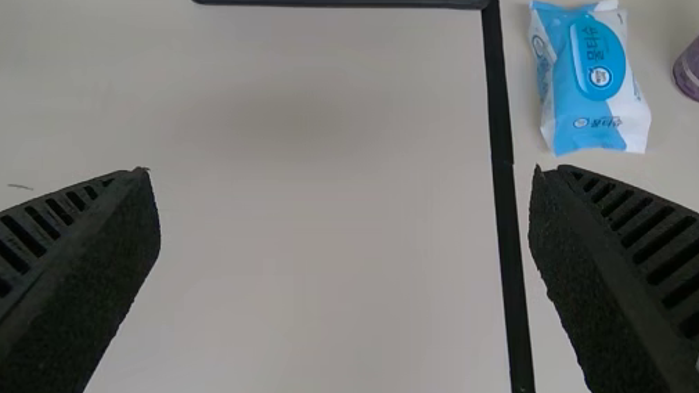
<question>Okay, and how long is the blue-and-white wipes pack? Measure in inches.</question>
<answer>4.9</answer>
<question>How far is it from the blue-and-white wipes pack at <595, 107> over to the black strip at <494, 54>? Measure in inches.</question>
<answer>4.5</answer>
